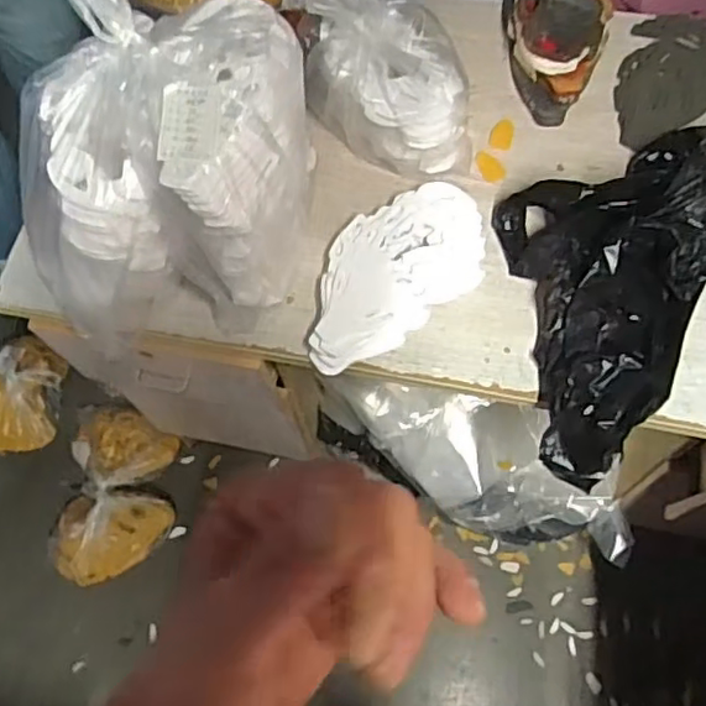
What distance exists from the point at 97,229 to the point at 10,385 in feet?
3.431

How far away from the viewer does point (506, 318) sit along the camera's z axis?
0.841 metres

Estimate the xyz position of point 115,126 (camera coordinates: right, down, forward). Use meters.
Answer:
(-0.214, -0.204, 0.655)

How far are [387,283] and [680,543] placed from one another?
2.822 ft

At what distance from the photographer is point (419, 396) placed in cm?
116.2

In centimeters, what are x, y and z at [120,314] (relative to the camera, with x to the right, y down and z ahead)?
(-25.4, -4.3, 80.5)

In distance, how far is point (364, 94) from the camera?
80.8 centimetres

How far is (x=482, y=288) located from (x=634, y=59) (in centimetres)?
40.7

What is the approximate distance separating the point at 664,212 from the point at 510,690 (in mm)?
972

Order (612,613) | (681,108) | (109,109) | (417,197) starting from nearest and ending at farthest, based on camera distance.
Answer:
(109,109) < (417,197) < (681,108) < (612,613)

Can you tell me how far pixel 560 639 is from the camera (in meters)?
1.405

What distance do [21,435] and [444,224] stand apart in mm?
1166

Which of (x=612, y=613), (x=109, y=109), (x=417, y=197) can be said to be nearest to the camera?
(x=109, y=109)

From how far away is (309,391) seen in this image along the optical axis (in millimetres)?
1291

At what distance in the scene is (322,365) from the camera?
0.808 metres

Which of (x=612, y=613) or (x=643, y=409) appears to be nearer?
(x=643, y=409)

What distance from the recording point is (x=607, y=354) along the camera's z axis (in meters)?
0.764

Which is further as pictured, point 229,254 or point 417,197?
point 417,197

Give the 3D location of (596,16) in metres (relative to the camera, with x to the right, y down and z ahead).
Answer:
(0.303, -0.419, 0.896)

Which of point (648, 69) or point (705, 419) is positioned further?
point (648, 69)

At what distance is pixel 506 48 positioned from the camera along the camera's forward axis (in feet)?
3.241

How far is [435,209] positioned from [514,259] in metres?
0.111

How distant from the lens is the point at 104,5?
2.019 feet
